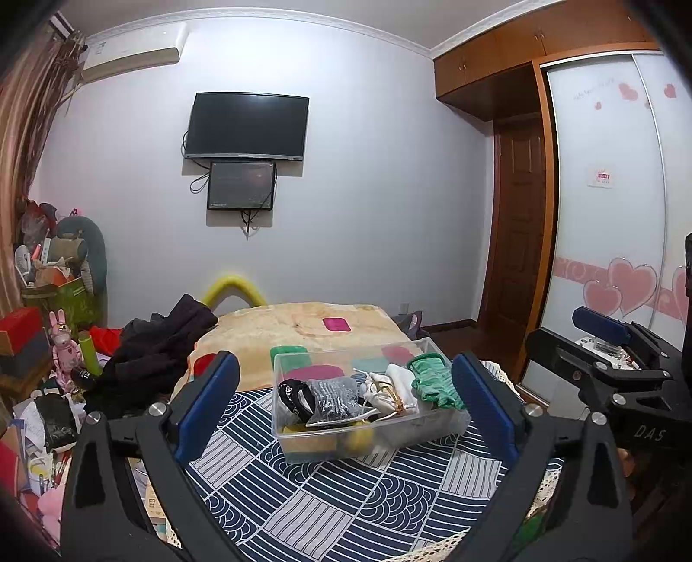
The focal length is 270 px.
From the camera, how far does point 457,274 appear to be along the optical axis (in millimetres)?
2212

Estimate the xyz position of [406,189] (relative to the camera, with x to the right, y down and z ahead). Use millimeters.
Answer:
(431, -656, 1834)

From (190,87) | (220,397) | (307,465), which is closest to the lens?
(220,397)

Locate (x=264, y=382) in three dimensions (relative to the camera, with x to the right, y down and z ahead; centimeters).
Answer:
(-20.1, 24.8, 58.8)

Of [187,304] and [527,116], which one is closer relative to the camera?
[187,304]

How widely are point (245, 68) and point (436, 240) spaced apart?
1.912 m

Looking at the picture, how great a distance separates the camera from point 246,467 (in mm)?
251

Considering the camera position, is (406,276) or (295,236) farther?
(406,276)

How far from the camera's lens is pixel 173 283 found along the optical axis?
1399mm

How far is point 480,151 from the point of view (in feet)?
6.651

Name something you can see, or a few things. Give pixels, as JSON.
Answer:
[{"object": "clear plastic bin", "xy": [372, 432]}, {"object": "patterned tablecloth", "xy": [346, 510]}]

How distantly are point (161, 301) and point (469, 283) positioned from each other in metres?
2.500

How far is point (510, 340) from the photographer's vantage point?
6.345 feet

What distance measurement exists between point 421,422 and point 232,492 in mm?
241

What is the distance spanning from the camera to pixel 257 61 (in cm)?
122.9

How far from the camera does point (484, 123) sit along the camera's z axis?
1983mm

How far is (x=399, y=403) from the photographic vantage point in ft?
0.906

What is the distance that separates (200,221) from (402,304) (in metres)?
1.568
